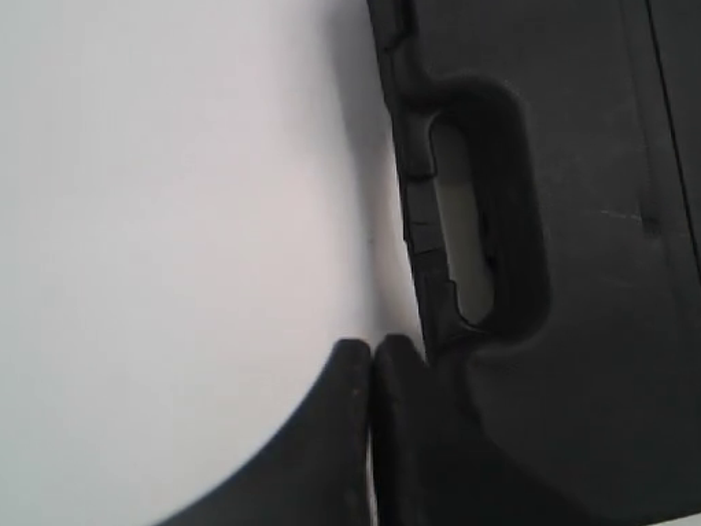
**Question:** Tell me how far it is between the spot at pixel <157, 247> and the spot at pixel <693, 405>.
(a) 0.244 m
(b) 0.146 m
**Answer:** (a)

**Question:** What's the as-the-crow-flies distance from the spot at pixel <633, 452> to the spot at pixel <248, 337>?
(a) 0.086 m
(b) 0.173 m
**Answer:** (b)

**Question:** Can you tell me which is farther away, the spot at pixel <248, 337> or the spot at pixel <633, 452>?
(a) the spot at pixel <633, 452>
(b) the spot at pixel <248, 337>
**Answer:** (b)

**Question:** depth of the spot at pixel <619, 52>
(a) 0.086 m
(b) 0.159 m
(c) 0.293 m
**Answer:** (c)

